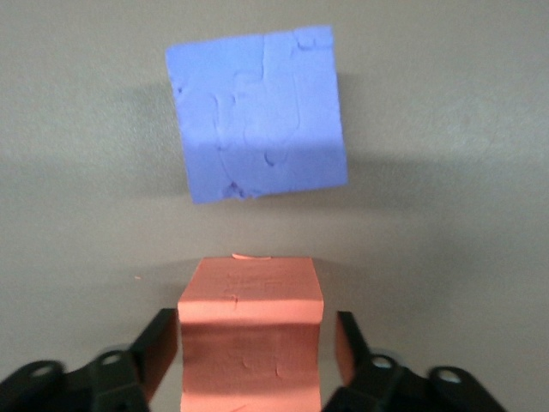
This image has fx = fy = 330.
1. Quick check: width of the purple-blue block at (257, 112)? Tell me briefly.
0.060 m wide.
2. Estimate the true distance between the orange block at (250, 296) and the purple-blue block at (257, 112). Tell me briefly.
Best guess: 0.076 m.
3. depth of the purple-blue block at (257, 112)
Tell me briefly.
Estimated at 0.124 m.
